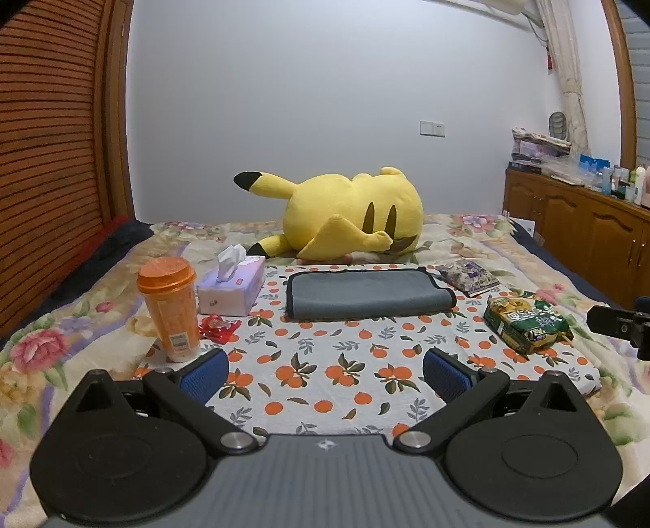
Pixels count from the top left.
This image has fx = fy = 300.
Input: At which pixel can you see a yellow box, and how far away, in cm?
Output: I can't tell, because I don't see any yellow box.
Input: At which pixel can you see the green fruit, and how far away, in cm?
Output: The camera can't see the green fruit from here.
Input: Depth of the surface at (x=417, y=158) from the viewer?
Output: The picture puts the surface at (x=417, y=158) at a depth of 176.6 cm.
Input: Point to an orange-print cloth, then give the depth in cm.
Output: (x=325, y=366), 40.1 cm
